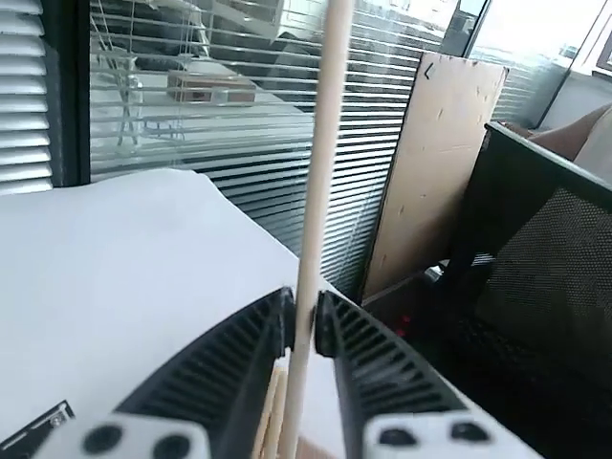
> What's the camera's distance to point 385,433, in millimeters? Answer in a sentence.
Measured from the camera, point 385,433 is 76 mm away.
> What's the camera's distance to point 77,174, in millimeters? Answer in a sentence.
Measured from the camera, point 77,174 is 626 mm away.
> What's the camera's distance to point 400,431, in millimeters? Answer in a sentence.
Measured from the camera, point 400,431 is 77 mm away.
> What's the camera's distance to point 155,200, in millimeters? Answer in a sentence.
Measured from the camera, point 155,200 is 647 mm away.
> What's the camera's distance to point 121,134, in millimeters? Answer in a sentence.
Measured from the camera, point 121,134 is 679 mm away.
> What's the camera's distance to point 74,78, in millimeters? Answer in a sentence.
Measured from the camera, point 74,78 is 560 mm away.
